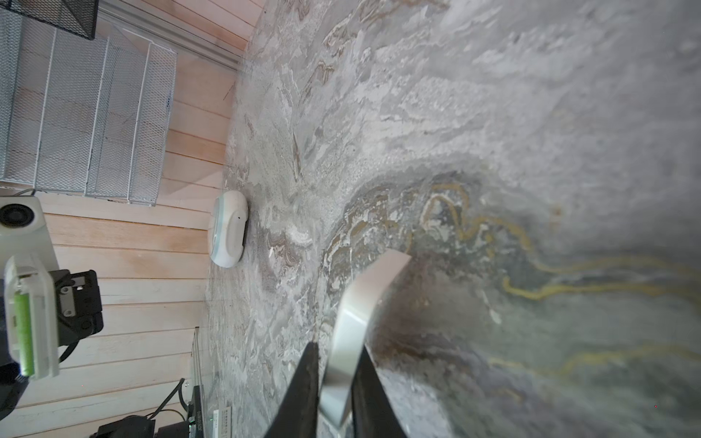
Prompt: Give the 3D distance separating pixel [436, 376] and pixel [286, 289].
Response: 14.2 centimetres.

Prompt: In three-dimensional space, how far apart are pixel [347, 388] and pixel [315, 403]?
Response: 1.1 centimetres.

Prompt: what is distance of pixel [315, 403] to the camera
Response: 7.2 centimetres.

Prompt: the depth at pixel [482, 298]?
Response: 7.6 centimetres.

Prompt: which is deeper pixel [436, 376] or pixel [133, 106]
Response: Pixel [133, 106].

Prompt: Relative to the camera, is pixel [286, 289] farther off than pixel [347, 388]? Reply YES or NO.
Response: YES.

